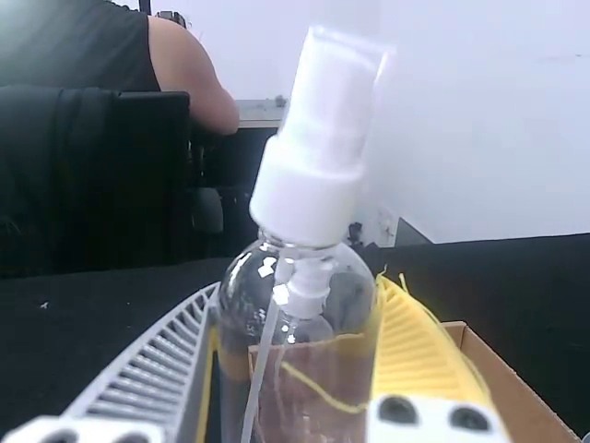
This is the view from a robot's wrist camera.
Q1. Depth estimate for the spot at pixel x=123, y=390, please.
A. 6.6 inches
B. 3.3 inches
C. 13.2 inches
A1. B

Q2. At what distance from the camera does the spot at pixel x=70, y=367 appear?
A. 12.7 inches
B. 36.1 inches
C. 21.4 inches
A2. A

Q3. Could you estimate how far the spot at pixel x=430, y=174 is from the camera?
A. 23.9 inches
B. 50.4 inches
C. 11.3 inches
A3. B

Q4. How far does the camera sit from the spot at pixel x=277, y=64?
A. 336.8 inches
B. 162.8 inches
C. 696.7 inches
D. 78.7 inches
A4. D

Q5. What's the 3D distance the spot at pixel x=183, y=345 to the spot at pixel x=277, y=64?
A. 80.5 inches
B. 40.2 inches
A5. A

